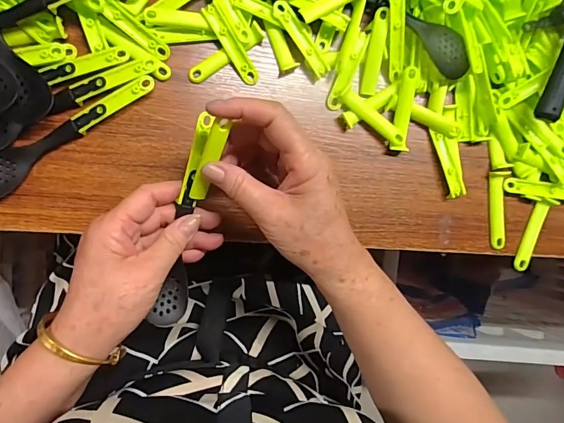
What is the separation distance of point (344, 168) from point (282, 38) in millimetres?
133

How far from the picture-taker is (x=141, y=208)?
29.7cm

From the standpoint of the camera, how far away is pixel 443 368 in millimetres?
314

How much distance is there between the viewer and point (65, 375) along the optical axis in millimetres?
262

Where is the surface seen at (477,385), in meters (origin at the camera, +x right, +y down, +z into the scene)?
(0.150, 0.135, 0.325)

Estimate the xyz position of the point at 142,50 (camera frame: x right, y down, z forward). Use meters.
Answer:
(-0.122, -0.140, 0.342)

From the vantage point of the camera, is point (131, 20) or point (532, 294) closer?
point (131, 20)

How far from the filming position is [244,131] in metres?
0.30

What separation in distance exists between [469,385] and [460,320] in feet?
1.43

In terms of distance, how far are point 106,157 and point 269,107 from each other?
0.16 meters

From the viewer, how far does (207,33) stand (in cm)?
35.6

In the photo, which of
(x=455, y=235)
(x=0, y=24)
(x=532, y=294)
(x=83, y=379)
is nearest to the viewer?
(x=83, y=379)

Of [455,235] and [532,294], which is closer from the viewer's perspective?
[455,235]

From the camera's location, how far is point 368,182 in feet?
1.29

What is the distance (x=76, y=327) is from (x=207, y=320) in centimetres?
14.7

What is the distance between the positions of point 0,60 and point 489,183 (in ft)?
1.50

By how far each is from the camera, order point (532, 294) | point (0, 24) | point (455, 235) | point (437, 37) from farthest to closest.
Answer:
1. point (532, 294)
2. point (455, 235)
3. point (437, 37)
4. point (0, 24)

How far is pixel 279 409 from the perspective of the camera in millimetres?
252

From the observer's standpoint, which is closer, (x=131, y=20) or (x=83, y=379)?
(x=83, y=379)

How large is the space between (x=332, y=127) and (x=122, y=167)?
198 mm

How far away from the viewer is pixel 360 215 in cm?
39.4

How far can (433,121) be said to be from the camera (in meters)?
0.40

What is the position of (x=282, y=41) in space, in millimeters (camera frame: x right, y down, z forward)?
(0, -156, 371)
